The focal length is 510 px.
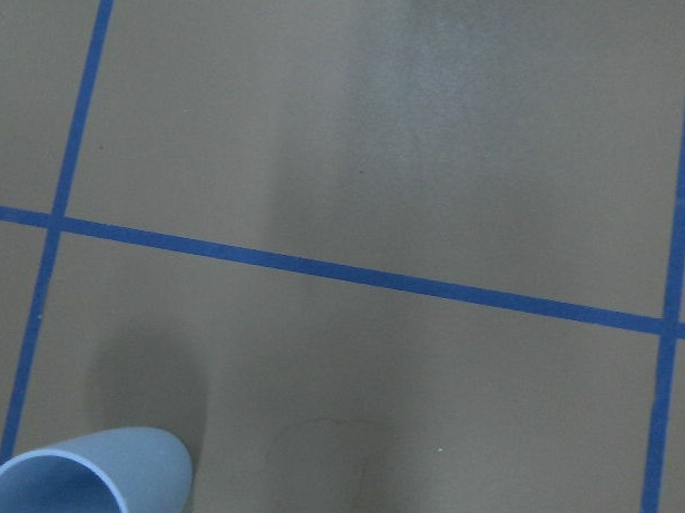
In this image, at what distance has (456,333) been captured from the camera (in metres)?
0.322

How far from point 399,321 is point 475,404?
0.225 feet

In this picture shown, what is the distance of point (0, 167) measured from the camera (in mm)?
357

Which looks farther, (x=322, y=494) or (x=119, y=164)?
(x=119, y=164)

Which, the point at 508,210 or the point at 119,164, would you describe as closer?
the point at 508,210

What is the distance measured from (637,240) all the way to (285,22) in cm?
27.0

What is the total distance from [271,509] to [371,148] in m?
0.239

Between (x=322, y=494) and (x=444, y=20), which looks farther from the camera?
(x=444, y=20)

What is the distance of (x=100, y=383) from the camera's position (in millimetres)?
338

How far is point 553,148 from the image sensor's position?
0.328 meters

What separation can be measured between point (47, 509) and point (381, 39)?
0.346 m

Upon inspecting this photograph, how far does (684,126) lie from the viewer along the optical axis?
12.70 inches

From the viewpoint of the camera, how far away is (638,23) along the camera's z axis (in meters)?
0.331

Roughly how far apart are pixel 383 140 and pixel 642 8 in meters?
0.188

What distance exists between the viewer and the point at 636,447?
306mm

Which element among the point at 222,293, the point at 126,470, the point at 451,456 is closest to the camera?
the point at 126,470

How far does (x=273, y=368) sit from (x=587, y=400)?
0.638 feet

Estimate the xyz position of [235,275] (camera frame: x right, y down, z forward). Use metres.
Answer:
(-0.070, 0.012, 0.337)

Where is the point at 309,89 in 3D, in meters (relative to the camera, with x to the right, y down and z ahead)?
(-0.022, -0.112, 0.345)

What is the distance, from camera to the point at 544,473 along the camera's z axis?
0.310m

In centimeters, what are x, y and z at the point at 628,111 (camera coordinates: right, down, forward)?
(18.2, -9.2, 32.6)

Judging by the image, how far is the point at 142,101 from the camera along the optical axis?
354 mm

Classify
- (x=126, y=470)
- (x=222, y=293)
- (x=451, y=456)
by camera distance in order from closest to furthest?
(x=126, y=470)
(x=451, y=456)
(x=222, y=293)
